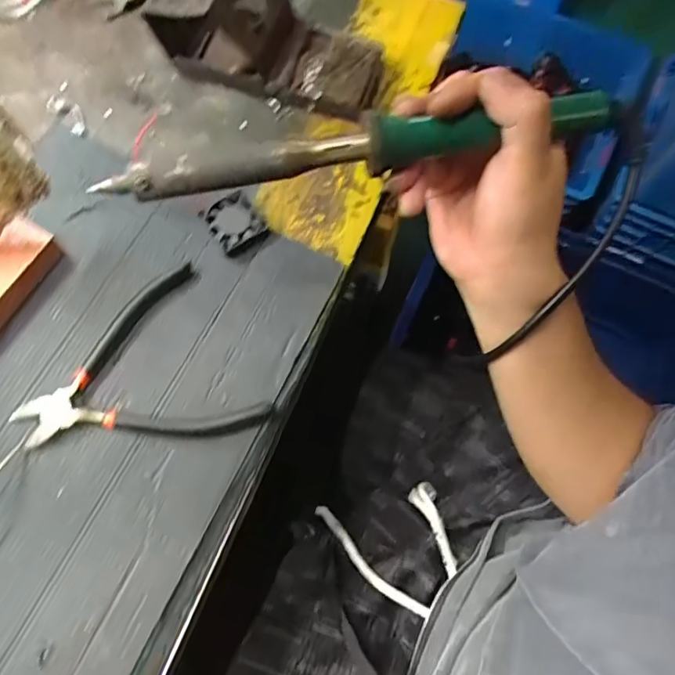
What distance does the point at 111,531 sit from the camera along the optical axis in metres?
0.330

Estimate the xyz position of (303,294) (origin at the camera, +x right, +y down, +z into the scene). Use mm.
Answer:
(-25, -31, 393)

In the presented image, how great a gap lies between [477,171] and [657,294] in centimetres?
85.6

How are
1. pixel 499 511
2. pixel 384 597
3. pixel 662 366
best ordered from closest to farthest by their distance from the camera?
pixel 384 597, pixel 499 511, pixel 662 366

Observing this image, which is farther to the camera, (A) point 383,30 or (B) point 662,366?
(B) point 662,366

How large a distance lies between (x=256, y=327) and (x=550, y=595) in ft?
0.811

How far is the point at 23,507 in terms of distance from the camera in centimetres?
33.1

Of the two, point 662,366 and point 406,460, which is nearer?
point 406,460

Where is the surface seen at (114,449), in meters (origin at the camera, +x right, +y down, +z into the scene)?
(-0.141, 0.071, 0.343)

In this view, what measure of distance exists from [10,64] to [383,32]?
1.258 ft

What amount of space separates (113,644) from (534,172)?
34.8cm

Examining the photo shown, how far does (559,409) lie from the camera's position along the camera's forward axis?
0.362 m

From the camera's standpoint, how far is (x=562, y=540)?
348 mm

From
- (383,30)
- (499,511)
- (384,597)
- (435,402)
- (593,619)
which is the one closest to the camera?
(593,619)

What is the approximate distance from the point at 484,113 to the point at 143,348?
265 mm

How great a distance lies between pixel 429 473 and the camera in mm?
471

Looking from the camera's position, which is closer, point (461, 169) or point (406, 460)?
point (461, 169)

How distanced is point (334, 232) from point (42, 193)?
197 mm

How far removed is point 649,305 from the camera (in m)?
1.010

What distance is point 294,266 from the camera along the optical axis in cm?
39.6

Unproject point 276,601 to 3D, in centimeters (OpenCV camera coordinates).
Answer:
(-4.9, 21.3, 44.0)

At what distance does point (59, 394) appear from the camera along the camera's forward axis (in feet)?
1.138

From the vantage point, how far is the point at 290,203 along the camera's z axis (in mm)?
422
